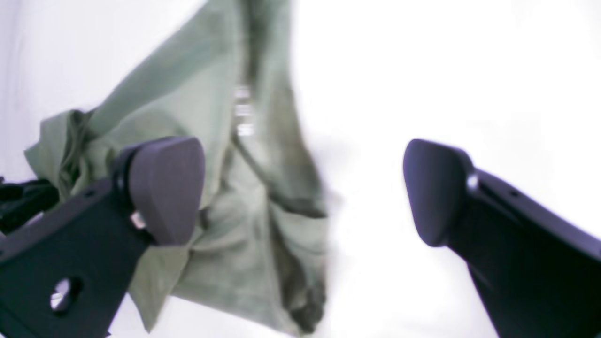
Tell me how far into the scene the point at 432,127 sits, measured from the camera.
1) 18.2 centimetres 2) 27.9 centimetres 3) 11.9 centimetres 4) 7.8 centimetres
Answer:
3
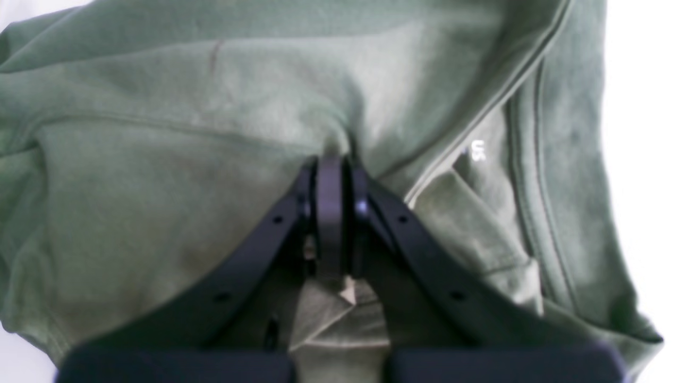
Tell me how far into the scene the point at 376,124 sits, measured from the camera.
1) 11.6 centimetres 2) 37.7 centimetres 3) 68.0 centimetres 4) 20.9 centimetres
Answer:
1
